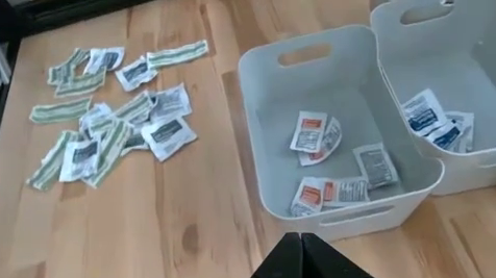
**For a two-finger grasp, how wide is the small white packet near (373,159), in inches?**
It measures about 1.2 inches.

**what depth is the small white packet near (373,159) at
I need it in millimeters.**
The small white packet near (373,159) sits about 340 millimeters away.

